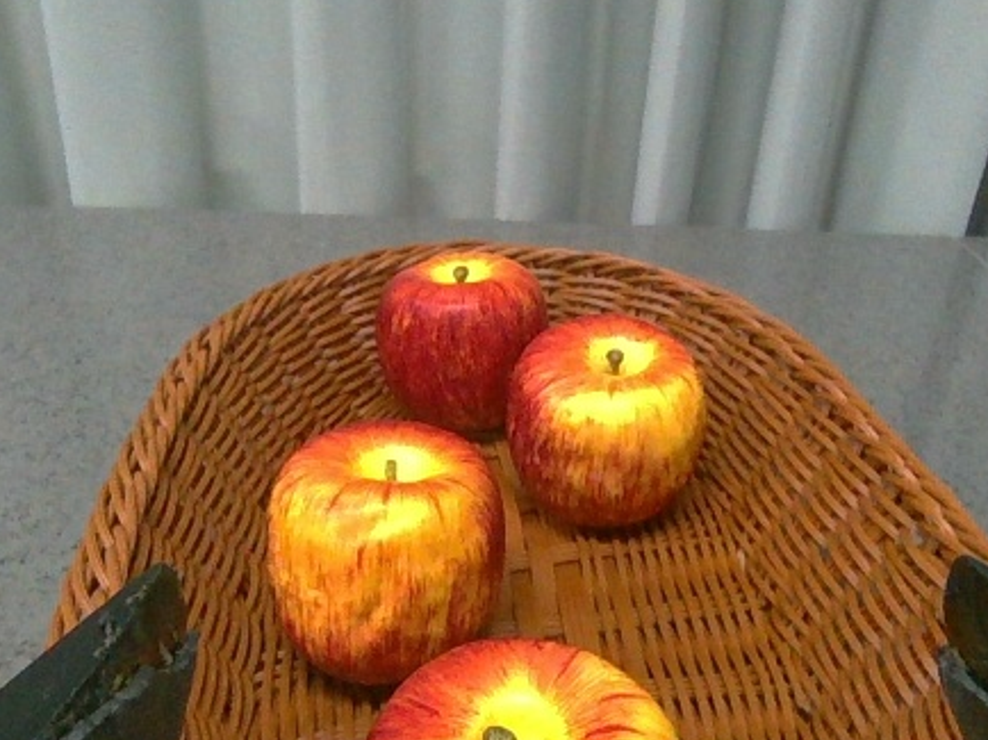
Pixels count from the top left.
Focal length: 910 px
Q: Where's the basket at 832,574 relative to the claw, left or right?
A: Pretty sure it's right.
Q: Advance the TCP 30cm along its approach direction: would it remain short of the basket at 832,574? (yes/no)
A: no
